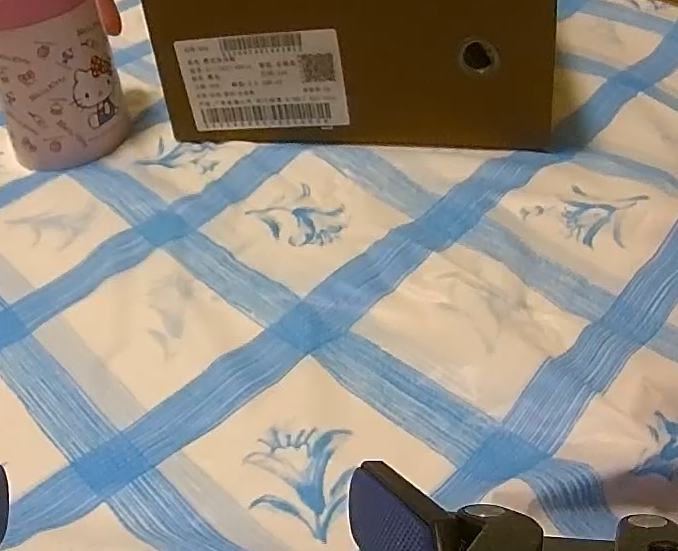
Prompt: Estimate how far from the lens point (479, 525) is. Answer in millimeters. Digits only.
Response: 97

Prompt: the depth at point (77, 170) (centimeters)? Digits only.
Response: 47.2

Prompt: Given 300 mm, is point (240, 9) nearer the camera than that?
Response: Nope

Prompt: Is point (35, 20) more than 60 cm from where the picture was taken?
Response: Nope

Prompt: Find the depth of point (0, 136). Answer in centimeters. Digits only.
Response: 52.2

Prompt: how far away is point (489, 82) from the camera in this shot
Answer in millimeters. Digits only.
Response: 429

